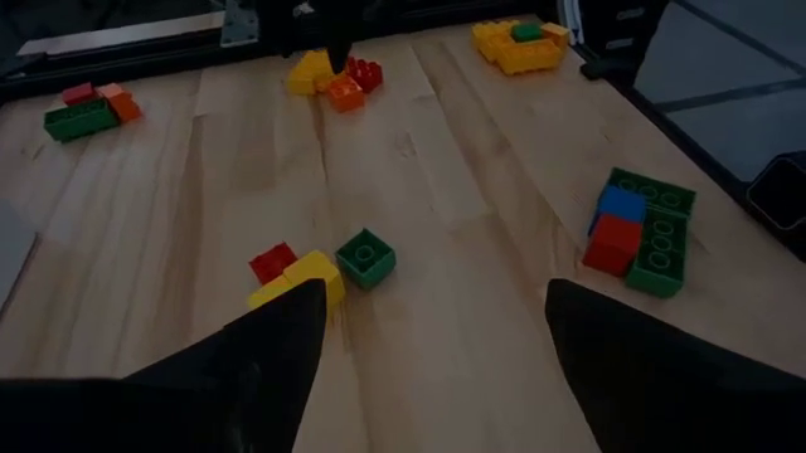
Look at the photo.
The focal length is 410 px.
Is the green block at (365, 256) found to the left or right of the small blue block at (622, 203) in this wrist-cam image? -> Left
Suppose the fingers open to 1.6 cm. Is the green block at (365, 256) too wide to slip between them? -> Yes
